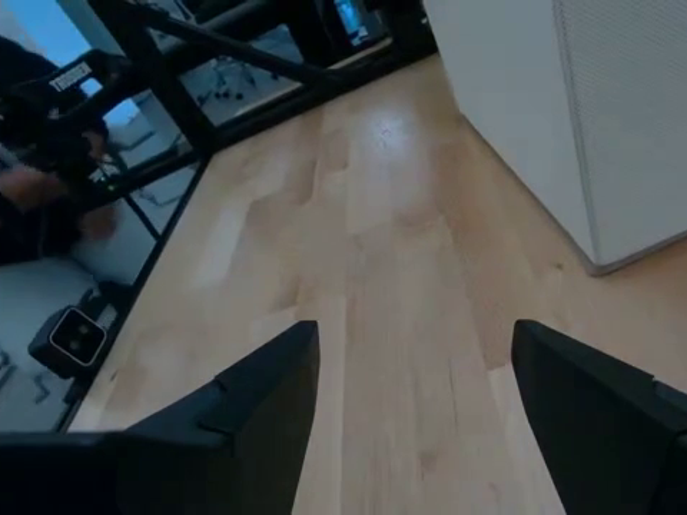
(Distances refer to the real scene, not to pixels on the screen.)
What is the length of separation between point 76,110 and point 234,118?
0.819 ft

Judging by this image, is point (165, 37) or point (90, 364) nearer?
point (90, 364)

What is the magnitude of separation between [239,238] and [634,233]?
379 millimetres

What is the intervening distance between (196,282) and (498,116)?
0.327m

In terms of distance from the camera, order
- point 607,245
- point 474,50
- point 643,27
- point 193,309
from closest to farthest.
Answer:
point 643,27, point 607,245, point 474,50, point 193,309

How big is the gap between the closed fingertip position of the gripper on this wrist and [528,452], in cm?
14.2

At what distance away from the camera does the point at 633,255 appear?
254 mm

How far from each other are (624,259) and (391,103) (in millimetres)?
409

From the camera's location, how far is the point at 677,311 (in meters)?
0.224

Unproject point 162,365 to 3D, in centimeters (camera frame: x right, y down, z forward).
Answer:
(-15.1, 9.1, 39.6)

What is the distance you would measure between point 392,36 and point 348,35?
0.092m

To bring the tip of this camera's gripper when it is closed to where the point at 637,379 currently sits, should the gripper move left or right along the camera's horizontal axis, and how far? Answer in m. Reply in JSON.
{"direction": "right", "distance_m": 0.030}

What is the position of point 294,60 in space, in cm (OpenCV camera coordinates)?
(-7.6, -30.6, 72.6)

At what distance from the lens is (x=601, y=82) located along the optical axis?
0.198 metres

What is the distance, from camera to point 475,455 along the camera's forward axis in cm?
21.9

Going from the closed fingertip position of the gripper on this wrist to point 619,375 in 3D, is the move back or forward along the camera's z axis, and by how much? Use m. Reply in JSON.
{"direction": "back", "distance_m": 0.035}

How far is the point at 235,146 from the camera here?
2.515 feet

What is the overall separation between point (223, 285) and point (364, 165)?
0.193m

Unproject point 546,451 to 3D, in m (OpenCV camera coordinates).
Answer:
(0.040, 0.038, 0.088)

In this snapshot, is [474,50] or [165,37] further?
[165,37]

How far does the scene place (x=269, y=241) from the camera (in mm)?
473

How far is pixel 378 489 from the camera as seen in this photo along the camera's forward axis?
22.8 cm

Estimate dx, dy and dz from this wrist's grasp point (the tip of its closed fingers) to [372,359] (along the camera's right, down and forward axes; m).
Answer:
(0.001, 0.046, 0.186)

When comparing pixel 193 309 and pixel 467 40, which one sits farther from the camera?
pixel 193 309

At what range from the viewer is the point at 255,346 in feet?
1.177

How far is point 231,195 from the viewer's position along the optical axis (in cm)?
61.6

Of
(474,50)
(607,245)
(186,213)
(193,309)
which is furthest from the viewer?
(186,213)
